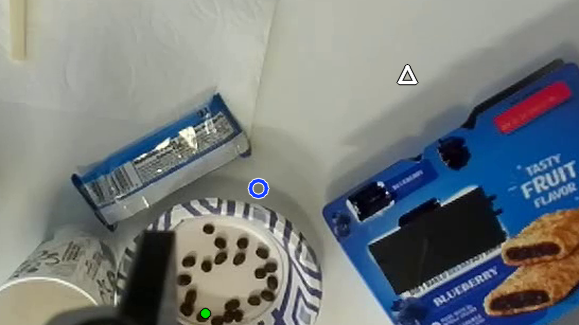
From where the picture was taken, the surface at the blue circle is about 0.576 metres away.
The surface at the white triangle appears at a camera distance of 0.556 metres.
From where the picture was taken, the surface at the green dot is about 0.607 metres away.
